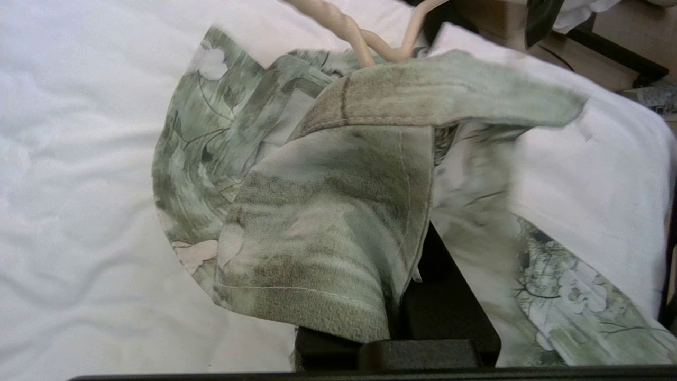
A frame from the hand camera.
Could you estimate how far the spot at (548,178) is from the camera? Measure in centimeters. 37.6cm
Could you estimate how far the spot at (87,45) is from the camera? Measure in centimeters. 38.8cm
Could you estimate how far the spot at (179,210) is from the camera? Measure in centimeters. 31.4cm
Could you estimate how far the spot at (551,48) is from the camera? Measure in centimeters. 120.7cm
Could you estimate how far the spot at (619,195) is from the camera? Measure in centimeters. 38.0cm
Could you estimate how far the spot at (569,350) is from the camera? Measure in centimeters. 30.8cm
